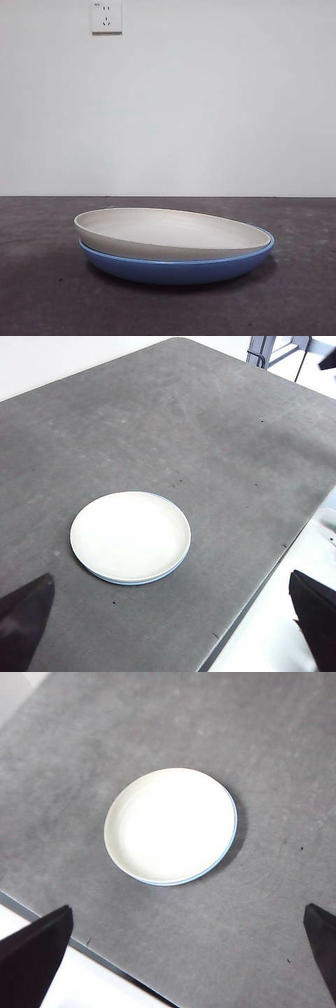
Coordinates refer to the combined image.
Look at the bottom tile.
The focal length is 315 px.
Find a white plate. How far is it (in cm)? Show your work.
Position in the image: (169, 825)
Opposite edges: (124, 872), (217, 780)
Apparent size = √((217 - 124)² + (872 - 780)²) = 131 px
True size ≈ 19.9 cm
Depth = focal length · true size / apparent size = 315 · 19.9 / 131 = 47.9 cm
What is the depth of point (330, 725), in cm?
52.2
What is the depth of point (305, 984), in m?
0.361
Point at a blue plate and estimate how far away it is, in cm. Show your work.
Position in the image: (232, 820)
Opposite edges: (124, 872), (217, 780)
Apparent size = √((217 - 124)² + (872 - 780)²) = 131 px
True size ≈ 19.9 cm
Depth = focal length · true size / apparent size = 315 · 19.9 / 131 = 47.9 cm
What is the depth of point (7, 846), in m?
0.582
